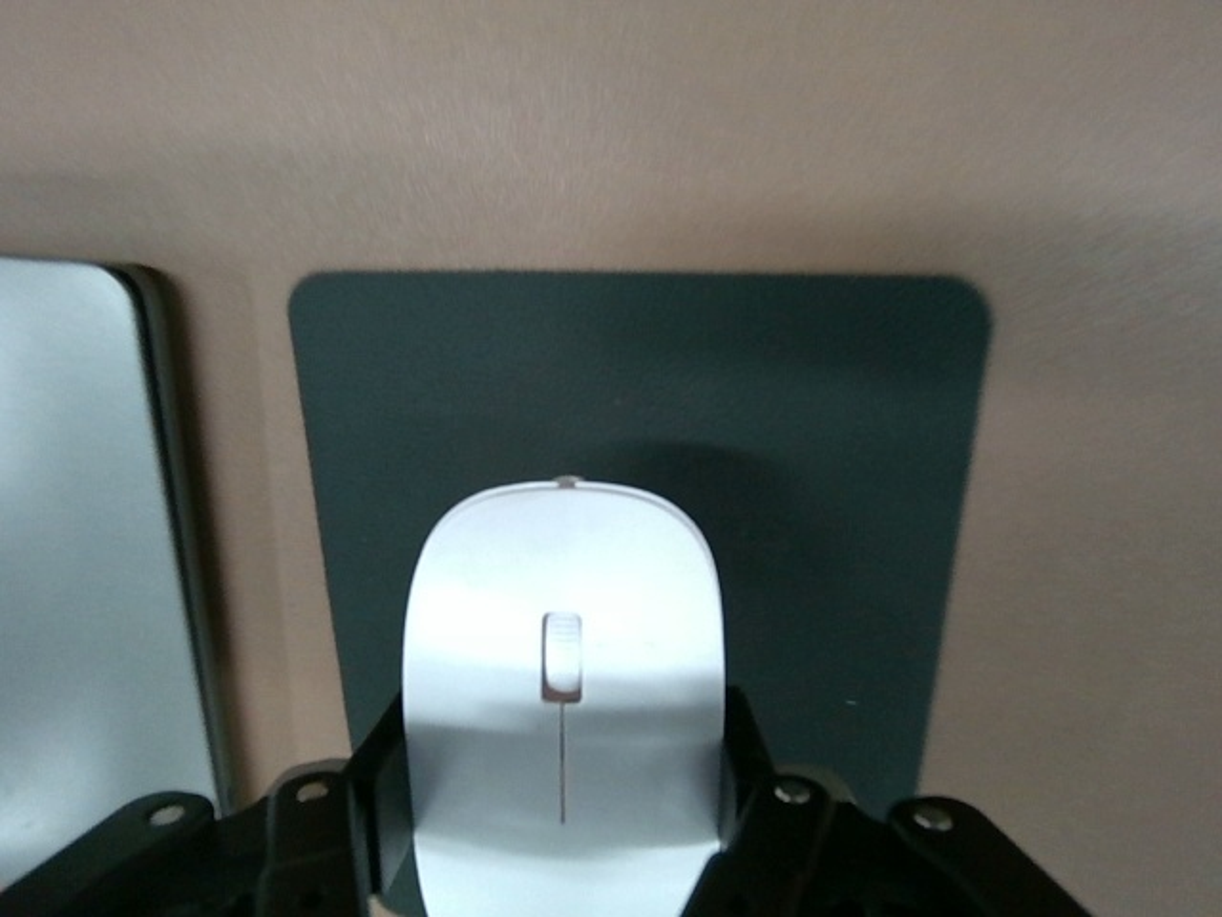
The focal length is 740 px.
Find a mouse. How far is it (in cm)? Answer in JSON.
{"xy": [566, 640], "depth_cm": 13.5}
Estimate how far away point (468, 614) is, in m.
0.135
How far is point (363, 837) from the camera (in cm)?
11.0
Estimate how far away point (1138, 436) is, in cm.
16.3
